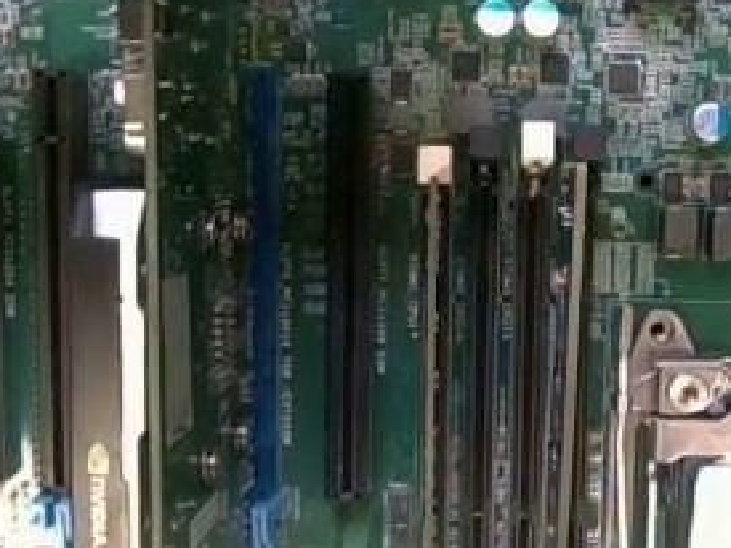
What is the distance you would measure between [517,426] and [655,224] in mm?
53

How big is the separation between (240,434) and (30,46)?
0.313 feet

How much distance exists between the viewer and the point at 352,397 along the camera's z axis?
227mm

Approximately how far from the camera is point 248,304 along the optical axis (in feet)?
0.707

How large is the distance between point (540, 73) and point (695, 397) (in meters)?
0.077

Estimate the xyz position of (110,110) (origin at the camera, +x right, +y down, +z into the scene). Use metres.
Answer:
(-0.054, -0.034, 0.229)

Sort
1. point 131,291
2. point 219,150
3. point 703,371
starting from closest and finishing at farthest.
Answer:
point 131,291 < point 219,150 < point 703,371

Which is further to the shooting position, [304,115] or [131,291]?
[304,115]

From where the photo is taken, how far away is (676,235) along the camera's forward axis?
21.5 cm

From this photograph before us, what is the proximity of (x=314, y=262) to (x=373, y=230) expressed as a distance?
14 millimetres

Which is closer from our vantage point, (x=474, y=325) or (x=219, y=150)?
(x=219, y=150)

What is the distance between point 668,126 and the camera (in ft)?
0.723

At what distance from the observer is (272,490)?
22.7cm

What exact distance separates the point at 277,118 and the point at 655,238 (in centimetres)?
8.5

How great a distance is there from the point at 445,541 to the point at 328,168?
8.5 cm

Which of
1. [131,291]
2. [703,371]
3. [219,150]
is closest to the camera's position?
[131,291]

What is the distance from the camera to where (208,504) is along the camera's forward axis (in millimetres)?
188

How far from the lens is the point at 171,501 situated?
168mm

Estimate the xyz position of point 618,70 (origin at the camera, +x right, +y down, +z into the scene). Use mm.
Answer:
(54, -43, 220)

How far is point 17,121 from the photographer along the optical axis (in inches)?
9.17

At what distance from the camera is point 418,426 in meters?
0.229

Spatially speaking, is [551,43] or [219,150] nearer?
[219,150]

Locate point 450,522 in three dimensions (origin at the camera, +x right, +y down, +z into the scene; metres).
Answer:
(0.019, 0.055, 0.227)
